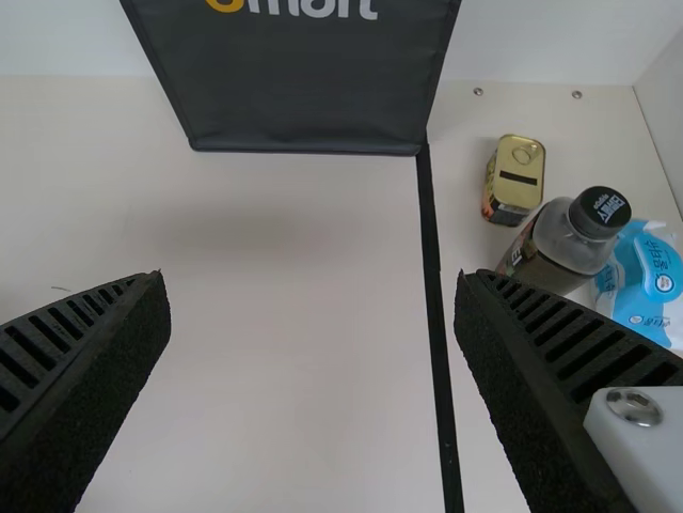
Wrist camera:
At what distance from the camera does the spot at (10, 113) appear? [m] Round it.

~0.56 meters

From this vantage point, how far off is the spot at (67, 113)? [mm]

~557 millimeters

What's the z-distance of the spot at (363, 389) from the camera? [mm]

~419 millimeters

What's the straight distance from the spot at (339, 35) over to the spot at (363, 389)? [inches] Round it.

~13 inches

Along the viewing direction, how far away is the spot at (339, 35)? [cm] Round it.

~39 centimeters

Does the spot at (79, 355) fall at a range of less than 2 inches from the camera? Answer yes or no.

No

